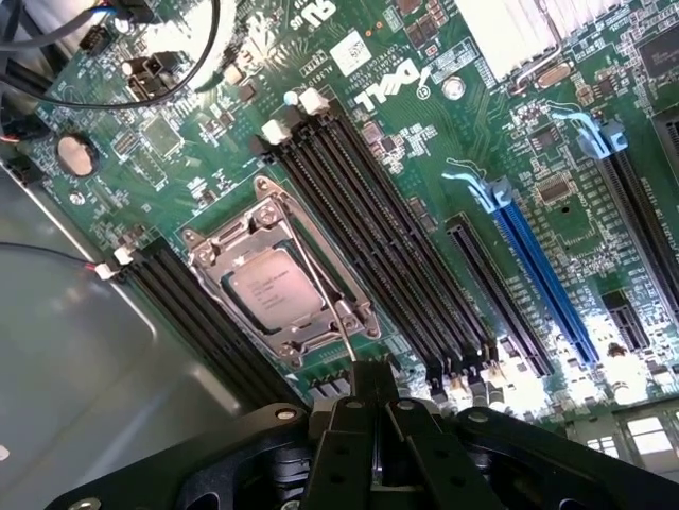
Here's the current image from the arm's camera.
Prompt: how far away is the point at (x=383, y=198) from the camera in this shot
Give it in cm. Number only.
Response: 18.0

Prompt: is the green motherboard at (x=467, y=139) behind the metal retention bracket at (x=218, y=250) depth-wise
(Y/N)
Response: N

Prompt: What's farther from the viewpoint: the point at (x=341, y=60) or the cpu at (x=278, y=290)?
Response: cpu at (x=278, y=290)

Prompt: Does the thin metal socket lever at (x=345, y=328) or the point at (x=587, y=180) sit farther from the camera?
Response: thin metal socket lever at (x=345, y=328)

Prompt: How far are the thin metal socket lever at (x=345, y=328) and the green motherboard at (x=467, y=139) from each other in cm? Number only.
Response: 11.1

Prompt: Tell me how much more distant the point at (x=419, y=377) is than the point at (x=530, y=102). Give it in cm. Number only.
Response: 7.7

